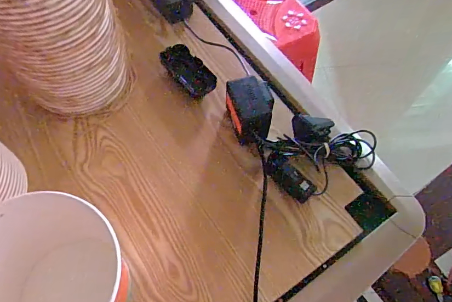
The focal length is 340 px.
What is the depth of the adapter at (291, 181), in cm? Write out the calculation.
Edge pixels: (269, 158), (309, 197)
True span ≈ 8.1 cm
Span in pixels = √((309 − 269)² + (197 − 158)²) = 56 px
Depth = focal length × true span ÷ span in pixels = 340 × 8.1 ÷ 56 = 49.2 cm
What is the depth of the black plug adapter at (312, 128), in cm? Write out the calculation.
Edge pixels: (292, 118), (334, 126)
True span ≈ 6.2 cm
Span in pixels = √((334 − 292)² + (126 − 118)²) = 43 px
Depth = focal length × true span ÷ span in pixels = 340 × 6.2 ÷ 43 = 49.0 cm
